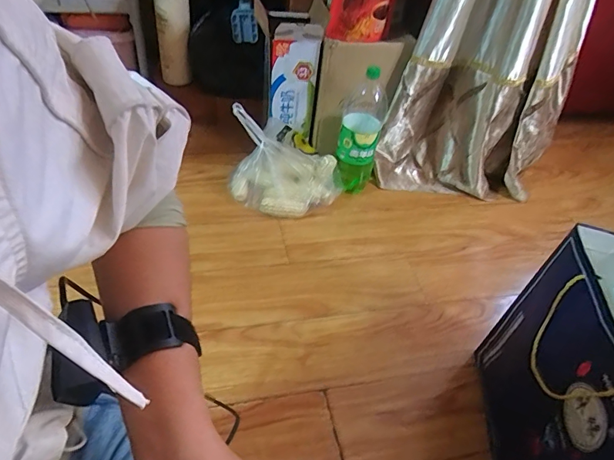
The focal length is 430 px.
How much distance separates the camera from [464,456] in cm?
72.7

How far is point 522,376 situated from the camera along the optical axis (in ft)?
2.42

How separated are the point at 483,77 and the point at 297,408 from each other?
85.2 cm

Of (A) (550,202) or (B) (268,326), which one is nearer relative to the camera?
(B) (268,326)

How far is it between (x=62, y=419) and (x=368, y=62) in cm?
92.2

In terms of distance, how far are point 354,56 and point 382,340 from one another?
639mm

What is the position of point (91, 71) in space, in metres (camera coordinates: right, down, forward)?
(-0.130, -0.095, 0.257)

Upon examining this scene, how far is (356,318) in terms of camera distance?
89.3 centimetres

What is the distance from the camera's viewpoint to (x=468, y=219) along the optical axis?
1.17 metres

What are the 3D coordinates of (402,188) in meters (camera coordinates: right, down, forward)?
(0.264, -0.114, 1.210)

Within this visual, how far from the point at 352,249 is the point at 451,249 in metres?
0.25

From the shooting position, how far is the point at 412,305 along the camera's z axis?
0.94 m

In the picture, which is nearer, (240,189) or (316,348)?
(316,348)

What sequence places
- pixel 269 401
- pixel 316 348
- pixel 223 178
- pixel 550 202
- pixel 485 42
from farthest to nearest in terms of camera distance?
pixel 550 202 > pixel 223 178 > pixel 485 42 > pixel 316 348 > pixel 269 401

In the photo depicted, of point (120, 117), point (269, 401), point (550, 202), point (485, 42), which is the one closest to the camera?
point (120, 117)

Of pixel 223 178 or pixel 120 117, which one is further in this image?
pixel 223 178

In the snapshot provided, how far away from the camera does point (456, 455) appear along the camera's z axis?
0.73 metres

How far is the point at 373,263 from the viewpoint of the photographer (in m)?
1.02

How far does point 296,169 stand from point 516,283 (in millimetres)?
575

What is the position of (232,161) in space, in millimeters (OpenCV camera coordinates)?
(-209, -193, 1217)

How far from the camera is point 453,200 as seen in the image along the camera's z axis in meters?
1.22

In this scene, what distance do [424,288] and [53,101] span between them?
86.6 centimetres

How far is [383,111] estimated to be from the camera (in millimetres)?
1029
